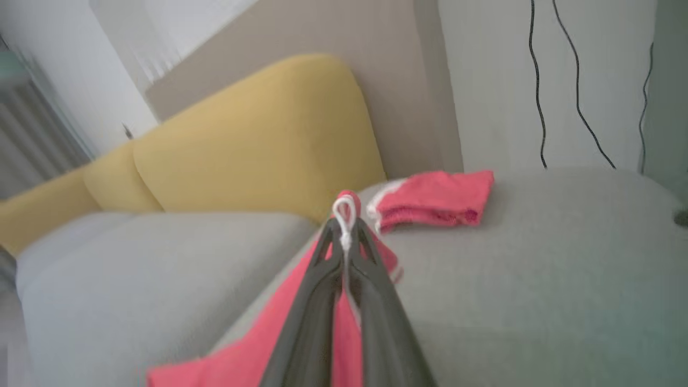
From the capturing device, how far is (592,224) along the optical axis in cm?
29.0

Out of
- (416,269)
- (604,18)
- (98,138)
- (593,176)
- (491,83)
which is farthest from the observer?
(98,138)

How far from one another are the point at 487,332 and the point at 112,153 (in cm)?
186.4

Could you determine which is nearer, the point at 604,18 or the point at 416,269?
the point at 416,269

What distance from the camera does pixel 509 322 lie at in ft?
0.721

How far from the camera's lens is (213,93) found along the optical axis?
112.7 centimetres

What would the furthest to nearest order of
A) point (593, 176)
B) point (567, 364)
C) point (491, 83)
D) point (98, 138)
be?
point (98, 138) > point (491, 83) > point (593, 176) > point (567, 364)

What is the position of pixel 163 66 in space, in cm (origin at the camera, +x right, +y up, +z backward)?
(-103.4, 79.3, -146.4)

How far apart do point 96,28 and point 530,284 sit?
6.673 ft

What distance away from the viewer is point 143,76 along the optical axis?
4.566 feet

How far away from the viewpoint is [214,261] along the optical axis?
21.72 inches

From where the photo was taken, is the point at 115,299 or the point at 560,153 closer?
the point at 115,299

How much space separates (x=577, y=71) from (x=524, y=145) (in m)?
0.255

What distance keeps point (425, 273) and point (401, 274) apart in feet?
0.088

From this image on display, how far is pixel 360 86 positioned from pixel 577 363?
29.95 inches

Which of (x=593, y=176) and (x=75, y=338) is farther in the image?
(x=75, y=338)

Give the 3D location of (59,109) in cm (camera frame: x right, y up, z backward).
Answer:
(-260.4, 87.4, -226.3)

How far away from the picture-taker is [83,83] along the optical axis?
1696mm

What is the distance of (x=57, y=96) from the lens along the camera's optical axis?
6.911ft

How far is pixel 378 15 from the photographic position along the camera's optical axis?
0.649 metres

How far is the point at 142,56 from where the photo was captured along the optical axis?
1384mm

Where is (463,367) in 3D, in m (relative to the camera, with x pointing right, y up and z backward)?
(0.092, -0.126, -0.200)

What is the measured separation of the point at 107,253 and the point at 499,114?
4.541 ft
